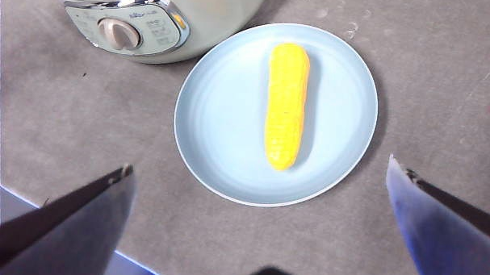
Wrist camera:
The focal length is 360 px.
To reach the plate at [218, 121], the hand has to go left.
For the arm to point straight at the steamer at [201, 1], its up/down shift in the gripper's own frame is 3.8cm up.
The side of the gripper that the steamer is on is the left.
The approach-axis offset between the TCP and the plate is 23.1cm.
The approach-axis offset between the TCP and the steamer is 24.9cm.
